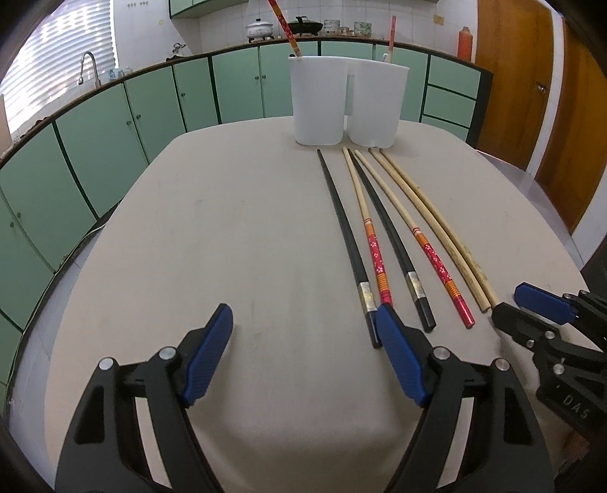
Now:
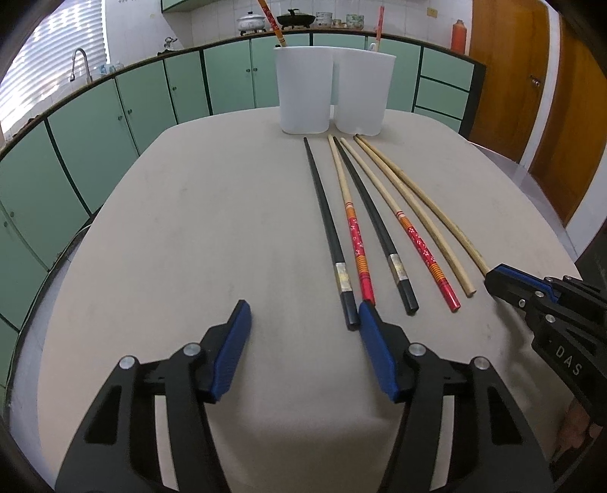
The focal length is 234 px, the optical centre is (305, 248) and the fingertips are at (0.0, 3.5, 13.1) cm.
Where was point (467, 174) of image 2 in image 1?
[479, 187]
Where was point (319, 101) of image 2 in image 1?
[333, 112]
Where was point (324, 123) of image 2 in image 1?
[338, 134]
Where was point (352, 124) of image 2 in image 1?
[366, 137]
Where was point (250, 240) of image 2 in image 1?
[269, 255]
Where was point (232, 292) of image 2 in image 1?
[252, 308]
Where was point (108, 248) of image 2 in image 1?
[120, 257]
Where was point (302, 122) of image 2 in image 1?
[316, 134]
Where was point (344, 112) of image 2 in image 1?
[358, 124]
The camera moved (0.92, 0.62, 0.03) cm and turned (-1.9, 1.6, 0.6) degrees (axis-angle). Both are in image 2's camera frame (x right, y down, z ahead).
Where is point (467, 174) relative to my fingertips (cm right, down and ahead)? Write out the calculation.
Same point in image 1: (479, 187)
Lens distortion: too large to triangulate
Estimated depth: about 23.0 cm
Right of the camera: about 20.4 cm
Down from the camera: about -9.4 cm
From the fingertips = (right, down, depth) - fingertips = (20.4, -9.4, 23.0) - (0.0, 3.5, 13.1) = (20.4, -12.9, 9.9) cm
Is that point where the fingertips would close? no
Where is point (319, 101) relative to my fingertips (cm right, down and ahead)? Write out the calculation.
Same point in image 1: (333, 112)
Lens distortion: too large to triangulate
Estimated depth: about 24.8 cm
Right of the camera: about 1.7 cm
Down from the camera: about -18.4 cm
From the fingertips = (right, down, depth) - fingertips = (1.7, -18.4, 24.8) - (0.0, 3.5, 13.1) = (1.7, -21.9, 11.7) cm
Is that point where the fingertips would close? no
